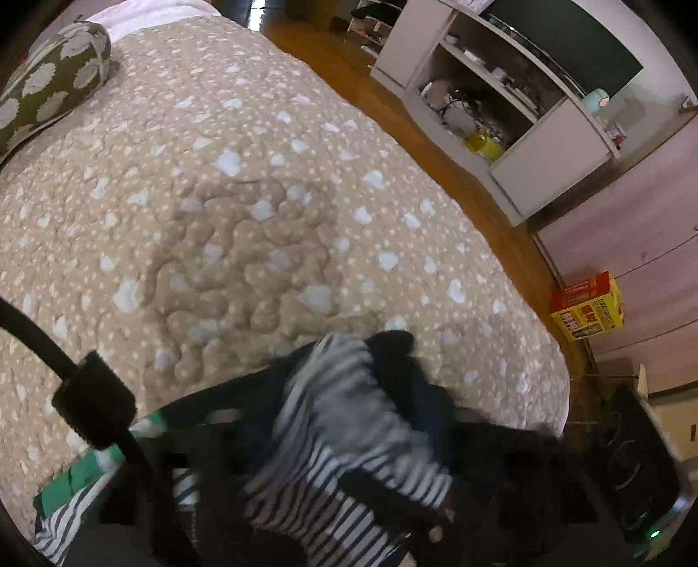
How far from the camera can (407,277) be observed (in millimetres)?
163

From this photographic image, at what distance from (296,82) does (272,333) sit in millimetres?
218

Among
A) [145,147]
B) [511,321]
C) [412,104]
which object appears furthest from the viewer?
[412,104]

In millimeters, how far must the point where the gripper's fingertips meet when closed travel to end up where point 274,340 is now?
38

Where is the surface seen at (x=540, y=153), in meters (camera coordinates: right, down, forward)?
(0.800, -0.578, 0.784)

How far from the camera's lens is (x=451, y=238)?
0.19 m

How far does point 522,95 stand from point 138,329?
131.6cm

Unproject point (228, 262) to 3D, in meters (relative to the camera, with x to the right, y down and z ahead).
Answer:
(-0.060, -0.015, 0.126)

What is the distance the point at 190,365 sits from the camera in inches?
4.24

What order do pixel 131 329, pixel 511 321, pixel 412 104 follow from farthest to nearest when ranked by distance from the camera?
pixel 412 104 → pixel 511 321 → pixel 131 329

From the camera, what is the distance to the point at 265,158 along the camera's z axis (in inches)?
5.73

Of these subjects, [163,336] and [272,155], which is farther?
[272,155]

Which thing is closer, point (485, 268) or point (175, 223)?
point (175, 223)

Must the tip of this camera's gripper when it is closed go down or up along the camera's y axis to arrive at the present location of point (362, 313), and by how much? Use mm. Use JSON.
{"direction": "up", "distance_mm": 24}

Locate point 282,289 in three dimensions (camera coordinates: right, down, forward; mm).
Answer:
(-33, -2, 134)

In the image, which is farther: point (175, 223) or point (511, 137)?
point (511, 137)

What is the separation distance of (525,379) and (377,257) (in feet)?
0.51

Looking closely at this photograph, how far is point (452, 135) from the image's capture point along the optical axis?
1.03 m

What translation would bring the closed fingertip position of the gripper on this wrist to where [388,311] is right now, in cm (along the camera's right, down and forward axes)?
(2.4, -2.4, 2.1)

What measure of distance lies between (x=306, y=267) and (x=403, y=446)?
0.10m

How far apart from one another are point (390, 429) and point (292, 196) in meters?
0.13

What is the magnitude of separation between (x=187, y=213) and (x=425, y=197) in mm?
165

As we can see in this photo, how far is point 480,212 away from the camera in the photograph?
1034 mm

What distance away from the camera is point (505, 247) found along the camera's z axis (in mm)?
1021

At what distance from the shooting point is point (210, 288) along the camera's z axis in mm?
120

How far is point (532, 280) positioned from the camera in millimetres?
1030

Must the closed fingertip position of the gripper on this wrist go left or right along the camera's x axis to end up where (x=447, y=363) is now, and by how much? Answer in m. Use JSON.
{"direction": "right", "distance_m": 0.063}
